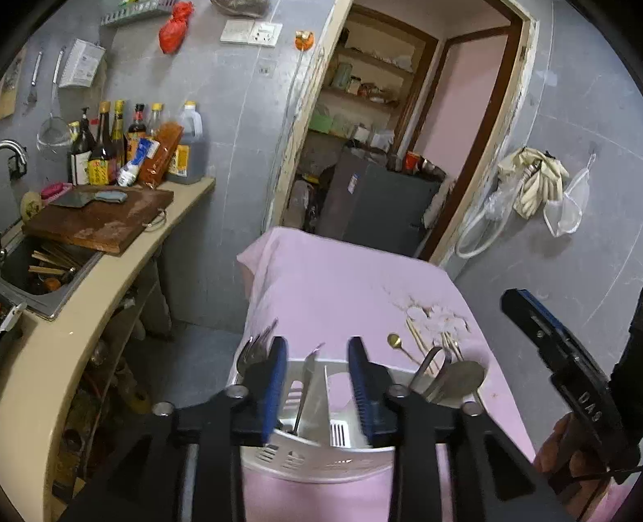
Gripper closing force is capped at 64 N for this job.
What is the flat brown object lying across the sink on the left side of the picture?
A wooden cutting board
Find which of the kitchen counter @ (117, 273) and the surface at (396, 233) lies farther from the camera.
The surface at (396, 233)
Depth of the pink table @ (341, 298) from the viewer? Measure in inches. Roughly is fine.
18 inches
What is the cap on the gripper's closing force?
64 N
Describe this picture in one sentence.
A gripper reaches toward a pink-covered table holding a white basket and metal cutlery in a grey-walled kitchen, with a sink and bottles on a counter to the left and an open doorway behind.
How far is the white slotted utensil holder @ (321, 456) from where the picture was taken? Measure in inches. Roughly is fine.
5 inches
